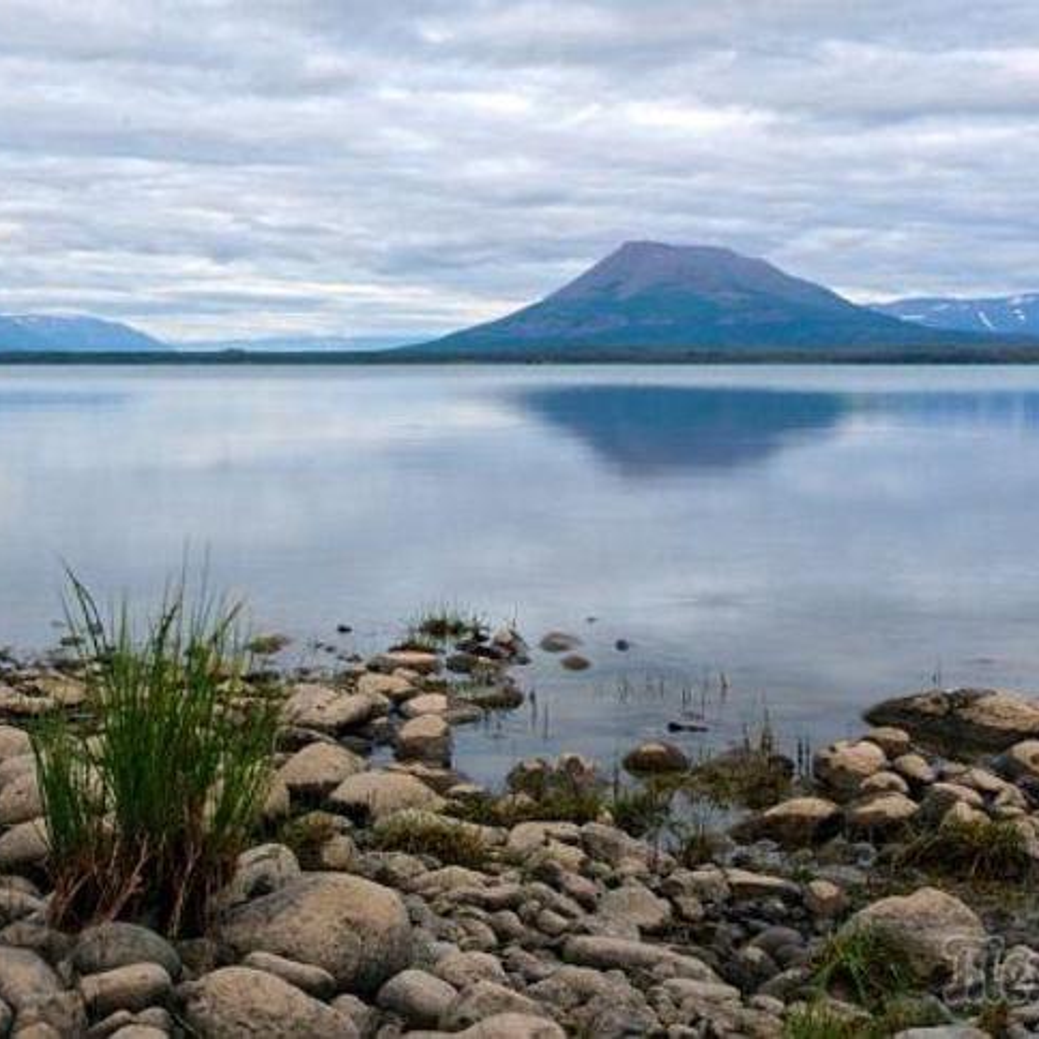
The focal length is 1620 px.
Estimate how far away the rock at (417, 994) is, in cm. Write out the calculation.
Edges: (384, 983), (447, 1020)
Actual size: about 35.3 cm
Size in the image = sqrt((447 - 384)^2 + (1020 - 983)^2) = 73 px
Depth = focal length * actual size / size in the image = 1620 * 35.3 / 73 = 783.4 cm
